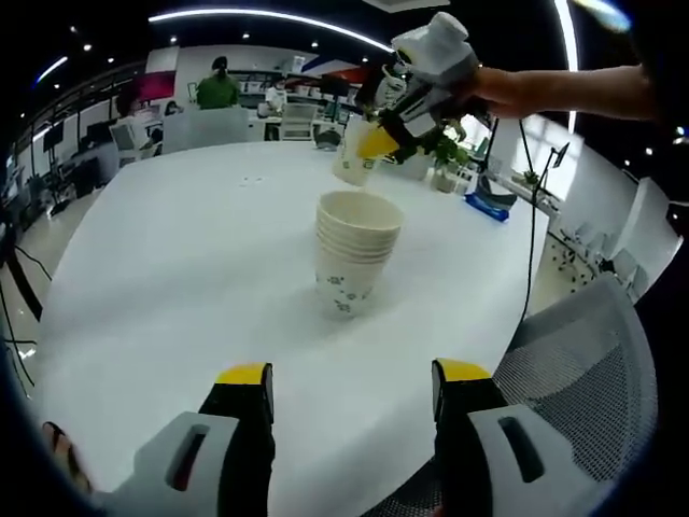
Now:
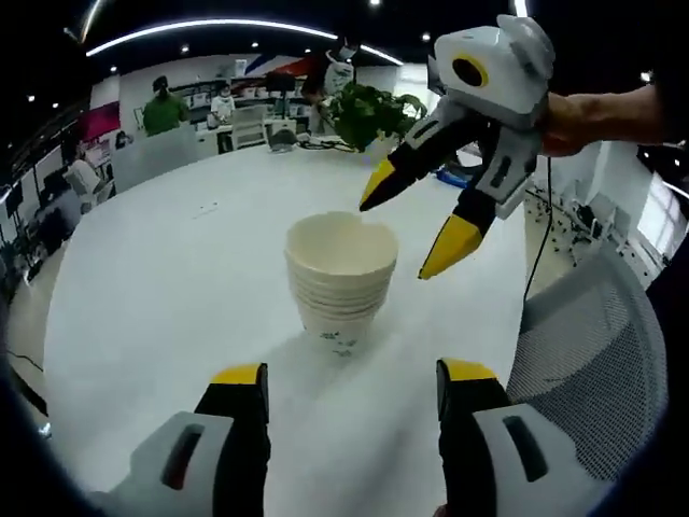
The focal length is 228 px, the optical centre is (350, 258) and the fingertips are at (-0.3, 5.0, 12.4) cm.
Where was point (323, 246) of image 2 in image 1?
[347, 205]
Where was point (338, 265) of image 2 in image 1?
[355, 221]
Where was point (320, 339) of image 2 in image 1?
[326, 286]
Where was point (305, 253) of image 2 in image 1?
[332, 206]
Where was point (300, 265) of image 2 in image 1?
[327, 212]
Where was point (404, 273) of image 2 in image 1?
[411, 263]
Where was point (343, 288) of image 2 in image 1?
[356, 236]
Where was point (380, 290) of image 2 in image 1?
[383, 245]
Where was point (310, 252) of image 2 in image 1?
[336, 206]
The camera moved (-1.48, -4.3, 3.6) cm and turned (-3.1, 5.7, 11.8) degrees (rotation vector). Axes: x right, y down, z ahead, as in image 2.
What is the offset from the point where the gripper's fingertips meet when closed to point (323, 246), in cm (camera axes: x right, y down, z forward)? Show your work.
In image 1: (347, 205)
Lens distortion: small
Without the rotation = (347, 205) rotated by (3.1, -5.7, -11.8) degrees = (312, 196)
Shift in y = 196 − 246 = -50 px
Pixels from centre = 196 − 258 = -62 px
Depth = (focal length × move down − pixels from centre × move ahead) / shift = (228 × (-4.3) − (-62) × 3.6) / (-50) = (-980.4 − (-223.2)) / (-50) = -757.2 / (-50) = 15.1 cm
Right of the camera = (x − centre x) × depth / focal length = (323 − 350) × 15.1 / 228 = -1.8 cm
Down from the camera = (y − centre y) × depth / focal length = (246 − 258) × 15.1 / 228 = -0.8 cm
From the fingertips = (right, down, depth) − fingertips = (-1.8, -0.8, 15.1) − (-0.3, 5.0, 12.4) = (-1.5, -5.8, 2.7) cm
Between the fingers? no
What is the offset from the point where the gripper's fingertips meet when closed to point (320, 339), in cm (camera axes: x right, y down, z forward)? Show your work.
In image 1: (326, 286)
Lens distortion: too large to triangulate
Depth by eye ≈ 17.6 cm
Right of the camera ≈ -2.4 cm
Down from the camera ≈ 6.6 cm
From the fingertips = (right, down, depth) − fingertips = (-2.4, 6.6, 17.6) − (-0.3, 5.0, 12.4) = (-2.1, 1.6, 5.2) cm
Between the fingers? no
